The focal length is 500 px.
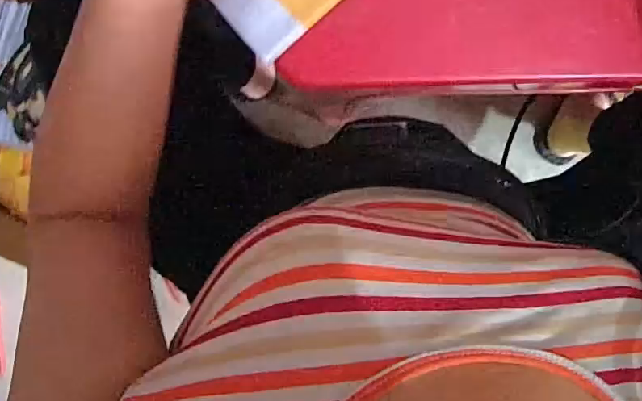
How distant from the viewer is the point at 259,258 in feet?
0.720

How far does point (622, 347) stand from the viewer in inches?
7.54

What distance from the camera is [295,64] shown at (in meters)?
0.330

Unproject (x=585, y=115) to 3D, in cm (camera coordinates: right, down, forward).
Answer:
(40.6, -12.4, 68.3)

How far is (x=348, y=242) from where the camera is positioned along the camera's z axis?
0.218 meters

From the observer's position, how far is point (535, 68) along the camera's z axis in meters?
0.312

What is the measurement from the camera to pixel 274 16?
12.16 inches

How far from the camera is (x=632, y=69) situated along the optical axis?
0.302 metres

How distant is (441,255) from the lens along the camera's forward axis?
21.8 cm

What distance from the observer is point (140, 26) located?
213 millimetres
